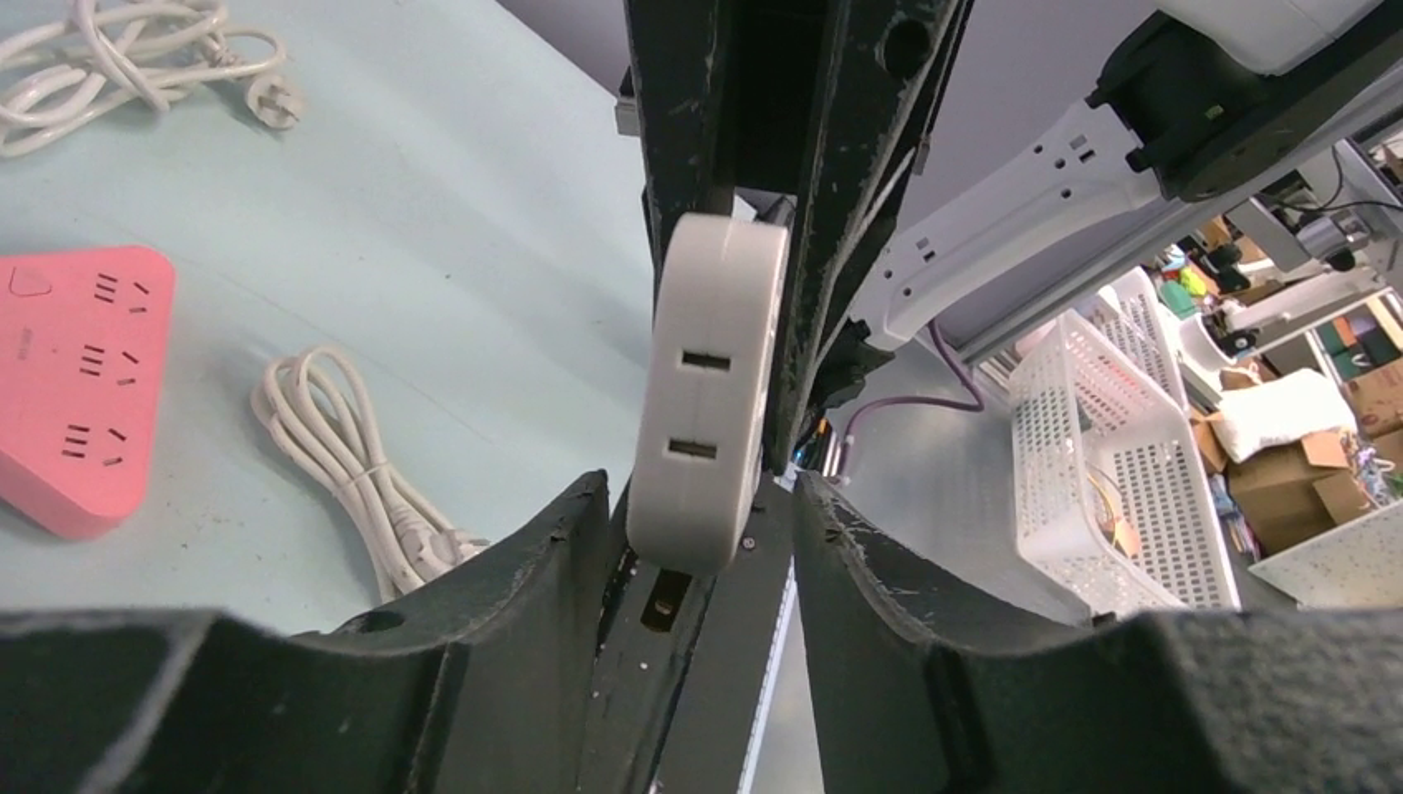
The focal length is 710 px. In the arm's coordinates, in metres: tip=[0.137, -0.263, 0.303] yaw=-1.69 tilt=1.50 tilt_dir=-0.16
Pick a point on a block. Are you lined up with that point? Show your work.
Block: at (712, 389)
Going straight down, the gripper lands at: (388, 729)
Offset right in the image ≈ -0.025 m, after correcting for the viewing angle (in raw pixels, the point is right of the landing spot)
Offset up in the image ≈ -0.012 m, after correcting for the viewing angle (in raw pixels, the point is above the landing spot)
Image right, in the arm's axes = (cos(yaw), sin(yaw)) = (cos(-1.69), sin(-1.69)) = (-0.119, -0.993)
Image up, in the arm's axes = (-sin(yaw), cos(yaw)) = (0.993, -0.119)
Move = offset right × image right + offset up × image up = -0.025 × (-0.119, -0.993) + (-0.012) × (0.993, -0.119) = (-0.009, 0.026) m
Target = tip + move = (0.137, -0.263) + (-0.009, 0.026) = (0.128, -0.237) m
Distance to move = √((-0.009)² + 0.026²) = 0.028 m
Lined up (within 0.02 m)? 0.028 ≥ 0.02, so no
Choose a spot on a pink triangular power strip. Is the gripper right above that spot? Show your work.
Pink triangular power strip: at (75, 381)
Going straight down, the gripper lands at: (388, 729)
Offset right in the image ≈ -0.177 m
Offset up in the image ≈ 0.121 m
Image right, in the arm's axes = (cos(yaw), sin(yaw)) = (cos(-1.69), sin(-1.69)) = (-0.119, -0.993)
Image up, in the arm's axes = (-sin(yaw), cos(yaw)) = (0.993, -0.119)
Move = offset right × image right + offset up × image up = -0.177 × (-0.119, -0.993) + 0.121 × (0.993, -0.119) = (0.141, 0.161) m
Target = tip + move = (0.137, -0.263) + (0.141, 0.161) = (0.278, -0.102) m
Distance to move = √(0.141² + 0.161²) = 0.214 m
Lined up (within 0.02 m)? 0.214 ≥ 0.02, so no
